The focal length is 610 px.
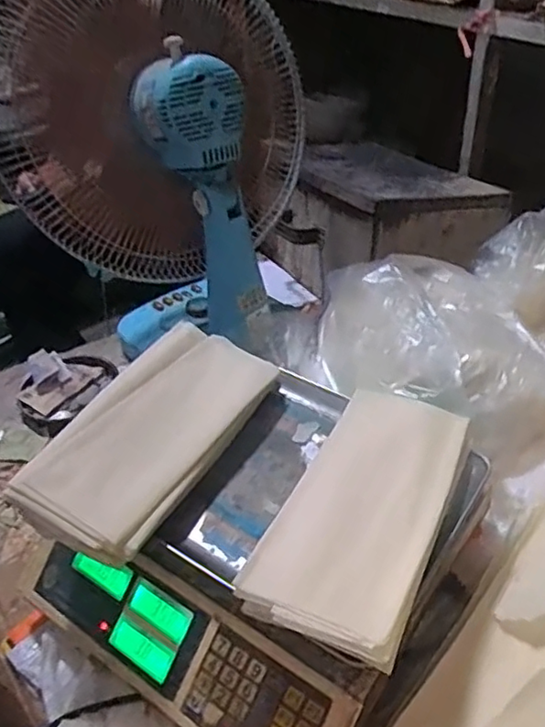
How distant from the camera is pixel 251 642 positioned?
1.524ft

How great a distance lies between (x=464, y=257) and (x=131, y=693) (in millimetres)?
816

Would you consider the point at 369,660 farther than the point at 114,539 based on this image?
No

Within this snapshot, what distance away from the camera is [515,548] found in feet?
1.800

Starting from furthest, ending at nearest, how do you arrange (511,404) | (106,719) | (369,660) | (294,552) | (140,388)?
(511,404) > (140,388) > (106,719) > (294,552) > (369,660)

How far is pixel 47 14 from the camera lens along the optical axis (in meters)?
0.755

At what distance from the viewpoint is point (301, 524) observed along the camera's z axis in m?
0.476

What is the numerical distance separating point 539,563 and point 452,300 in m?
0.351

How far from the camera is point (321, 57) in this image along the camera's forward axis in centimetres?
146.4

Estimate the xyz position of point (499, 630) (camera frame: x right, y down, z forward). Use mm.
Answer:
(192, 225, 494)

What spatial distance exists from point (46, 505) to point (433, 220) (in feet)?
2.124

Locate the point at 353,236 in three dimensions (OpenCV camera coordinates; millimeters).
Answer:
(122, -189, 919)

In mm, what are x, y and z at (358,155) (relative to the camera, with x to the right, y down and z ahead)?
(155, -371, 1104)

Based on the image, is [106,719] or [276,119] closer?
[106,719]

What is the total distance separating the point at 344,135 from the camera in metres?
1.587

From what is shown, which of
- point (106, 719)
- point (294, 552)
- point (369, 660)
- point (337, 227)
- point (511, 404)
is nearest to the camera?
point (369, 660)

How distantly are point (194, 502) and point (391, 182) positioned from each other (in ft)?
2.118

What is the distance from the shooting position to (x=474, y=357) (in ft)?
2.197

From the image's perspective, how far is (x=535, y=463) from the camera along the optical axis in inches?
26.72

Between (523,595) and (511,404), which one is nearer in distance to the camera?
(523,595)

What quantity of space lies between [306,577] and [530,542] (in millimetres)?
250

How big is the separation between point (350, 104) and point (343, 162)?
0.558 m

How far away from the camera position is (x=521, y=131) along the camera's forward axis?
4.442 feet
